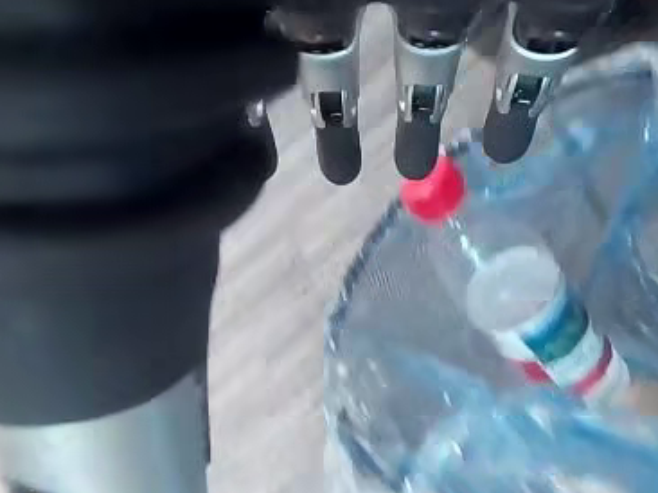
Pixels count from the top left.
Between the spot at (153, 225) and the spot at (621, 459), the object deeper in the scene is the spot at (621, 459).
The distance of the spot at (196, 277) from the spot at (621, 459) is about 0.155 m.
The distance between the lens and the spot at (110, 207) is 0.084 m.
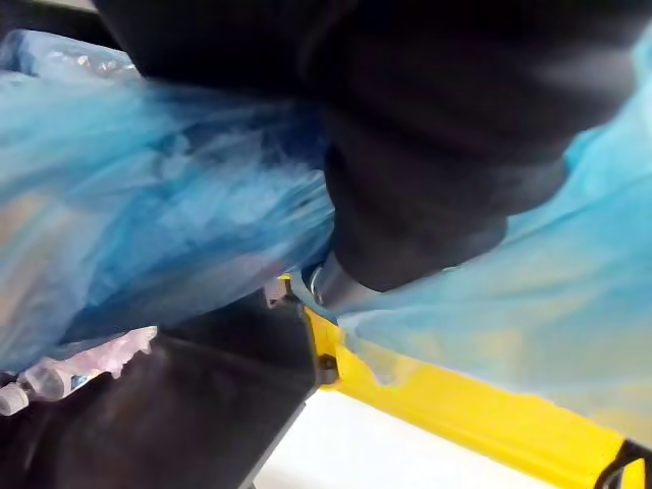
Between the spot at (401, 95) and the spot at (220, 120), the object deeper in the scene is the spot at (220, 120).
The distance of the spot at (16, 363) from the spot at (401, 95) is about 0.140 m.
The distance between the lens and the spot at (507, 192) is 0.088 m.
